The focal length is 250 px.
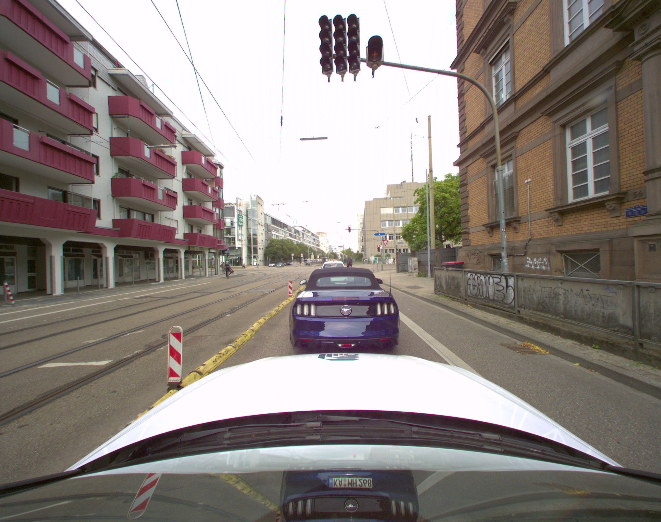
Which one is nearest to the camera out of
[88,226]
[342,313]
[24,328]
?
[342,313]

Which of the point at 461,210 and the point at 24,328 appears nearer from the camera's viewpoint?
the point at 24,328

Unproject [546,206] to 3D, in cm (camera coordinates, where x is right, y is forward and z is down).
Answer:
(661, 773, -163)

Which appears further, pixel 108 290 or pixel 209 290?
pixel 108 290

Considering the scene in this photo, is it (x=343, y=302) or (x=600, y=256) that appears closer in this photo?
(x=343, y=302)

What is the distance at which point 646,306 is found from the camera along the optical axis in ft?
10.5

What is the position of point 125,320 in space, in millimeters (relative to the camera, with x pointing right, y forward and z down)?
(-5832, 6891, 1671)

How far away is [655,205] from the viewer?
488cm

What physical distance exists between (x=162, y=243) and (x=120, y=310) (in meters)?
15.7

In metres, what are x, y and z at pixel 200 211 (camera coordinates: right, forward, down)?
(-13.86, 25.37, -4.88)

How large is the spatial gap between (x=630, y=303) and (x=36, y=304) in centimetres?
1879

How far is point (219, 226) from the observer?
3218 cm

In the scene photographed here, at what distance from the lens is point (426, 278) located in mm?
15577

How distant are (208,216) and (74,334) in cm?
2370

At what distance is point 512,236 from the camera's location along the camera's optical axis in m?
9.18

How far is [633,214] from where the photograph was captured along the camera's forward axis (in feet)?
18.2

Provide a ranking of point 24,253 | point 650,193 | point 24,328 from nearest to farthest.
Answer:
point 650,193, point 24,328, point 24,253

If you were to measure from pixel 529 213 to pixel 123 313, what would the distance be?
13862mm

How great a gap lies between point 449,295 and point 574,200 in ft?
14.3

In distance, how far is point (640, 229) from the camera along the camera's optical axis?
16.5 feet

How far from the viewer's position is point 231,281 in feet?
70.1

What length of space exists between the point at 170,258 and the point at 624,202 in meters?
34.9

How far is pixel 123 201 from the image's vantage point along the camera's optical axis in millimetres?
17812
